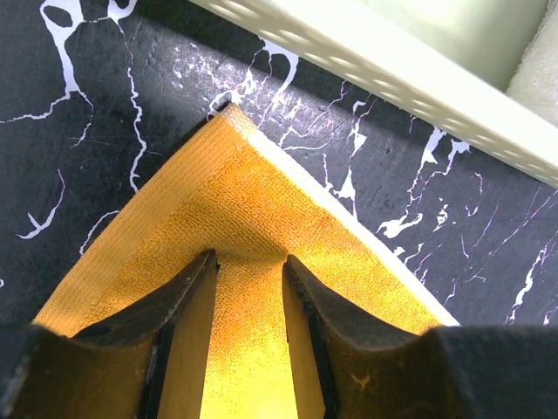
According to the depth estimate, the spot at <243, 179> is 134 millimeters from the camera.
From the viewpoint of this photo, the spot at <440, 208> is 181 millimeters away.
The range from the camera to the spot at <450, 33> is 146 millimeters.
